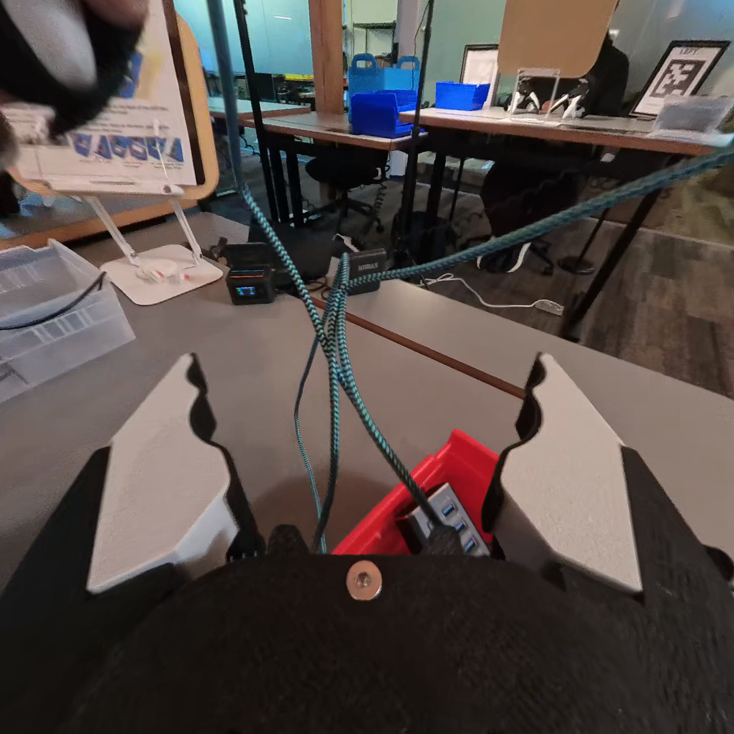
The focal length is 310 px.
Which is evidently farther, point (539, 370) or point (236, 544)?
point (236, 544)

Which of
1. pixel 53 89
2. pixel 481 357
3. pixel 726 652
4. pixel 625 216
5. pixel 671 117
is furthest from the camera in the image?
pixel 625 216

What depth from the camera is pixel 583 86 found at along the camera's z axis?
136.7 cm

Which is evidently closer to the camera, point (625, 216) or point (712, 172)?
point (625, 216)

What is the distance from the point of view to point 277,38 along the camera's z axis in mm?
3725

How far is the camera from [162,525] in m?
0.06

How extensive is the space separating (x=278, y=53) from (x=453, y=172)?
2676 mm

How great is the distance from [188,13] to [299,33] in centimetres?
178.5

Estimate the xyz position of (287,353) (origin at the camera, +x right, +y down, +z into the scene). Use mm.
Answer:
(-123, -21, 473)

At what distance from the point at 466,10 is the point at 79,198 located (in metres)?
3.64

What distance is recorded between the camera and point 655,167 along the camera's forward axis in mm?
1103

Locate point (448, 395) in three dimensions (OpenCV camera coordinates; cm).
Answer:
(11.2, 3.9, 42.1)

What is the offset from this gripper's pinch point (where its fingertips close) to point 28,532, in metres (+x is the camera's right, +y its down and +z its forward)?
(-0.314, 0.167, 0.132)

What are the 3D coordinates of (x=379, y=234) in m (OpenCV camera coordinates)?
(0.101, -1.116, 2.595)

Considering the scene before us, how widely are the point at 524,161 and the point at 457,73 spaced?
2480 mm

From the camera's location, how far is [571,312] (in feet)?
6.08

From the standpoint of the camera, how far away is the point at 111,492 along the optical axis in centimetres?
6.8

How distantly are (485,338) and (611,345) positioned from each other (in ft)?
5.20

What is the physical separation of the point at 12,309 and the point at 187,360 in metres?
0.63

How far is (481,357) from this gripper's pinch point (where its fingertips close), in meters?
0.37

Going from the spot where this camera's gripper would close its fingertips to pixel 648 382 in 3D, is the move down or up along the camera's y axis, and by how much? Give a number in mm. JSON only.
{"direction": "down", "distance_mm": 36}

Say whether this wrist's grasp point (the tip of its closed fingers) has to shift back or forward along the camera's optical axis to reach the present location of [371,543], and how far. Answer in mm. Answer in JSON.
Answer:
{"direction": "forward", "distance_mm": 66}

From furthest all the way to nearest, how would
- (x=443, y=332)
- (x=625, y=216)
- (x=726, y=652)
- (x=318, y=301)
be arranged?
1. (x=625, y=216)
2. (x=318, y=301)
3. (x=443, y=332)
4. (x=726, y=652)

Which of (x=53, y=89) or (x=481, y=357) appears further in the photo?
(x=481, y=357)

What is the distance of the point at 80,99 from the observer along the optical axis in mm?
89

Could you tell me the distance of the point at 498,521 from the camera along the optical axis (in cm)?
7.0

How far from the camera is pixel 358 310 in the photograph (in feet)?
1.83
